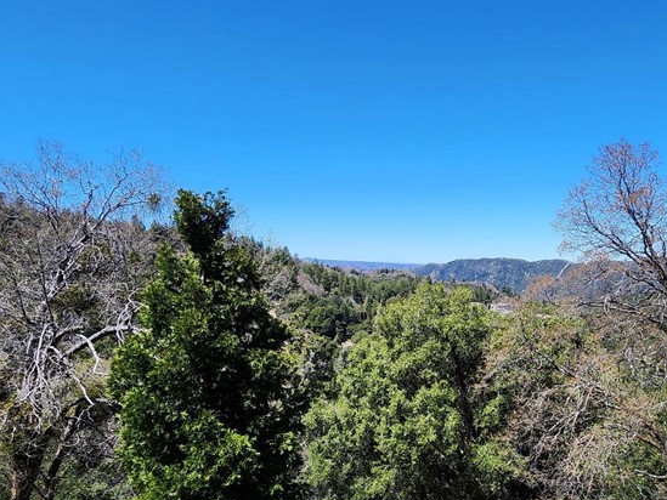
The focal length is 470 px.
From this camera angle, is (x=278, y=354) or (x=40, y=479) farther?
(x=40, y=479)

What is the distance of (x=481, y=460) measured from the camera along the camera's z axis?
10.1 metres

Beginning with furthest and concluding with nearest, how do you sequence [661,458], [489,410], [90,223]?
[90,223] > [489,410] > [661,458]

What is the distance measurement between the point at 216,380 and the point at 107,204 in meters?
6.59

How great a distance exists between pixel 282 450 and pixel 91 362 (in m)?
7.06

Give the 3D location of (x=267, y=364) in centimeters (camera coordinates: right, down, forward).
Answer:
(-116, 232, 931)

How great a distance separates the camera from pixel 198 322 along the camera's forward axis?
9073 mm

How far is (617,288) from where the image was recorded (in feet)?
28.5

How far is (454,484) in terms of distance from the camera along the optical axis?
11277 mm

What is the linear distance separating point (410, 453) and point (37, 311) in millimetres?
9807

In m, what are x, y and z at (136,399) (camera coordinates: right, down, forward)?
(-3.29, 2.76, 8.87)

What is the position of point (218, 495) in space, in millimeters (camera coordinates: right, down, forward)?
(-1958, 4402, 8282)

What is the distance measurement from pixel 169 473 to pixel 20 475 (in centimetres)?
719

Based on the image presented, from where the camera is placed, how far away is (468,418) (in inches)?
463

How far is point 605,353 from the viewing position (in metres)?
8.82

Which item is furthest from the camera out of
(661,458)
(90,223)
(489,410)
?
(90,223)

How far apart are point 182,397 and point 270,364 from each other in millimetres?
1579

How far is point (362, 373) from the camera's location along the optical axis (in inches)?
506

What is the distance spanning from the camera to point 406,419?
10962 millimetres

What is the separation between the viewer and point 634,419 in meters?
7.66

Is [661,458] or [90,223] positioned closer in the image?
[661,458]

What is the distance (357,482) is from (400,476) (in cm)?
124

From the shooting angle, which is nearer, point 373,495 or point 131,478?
point 131,478
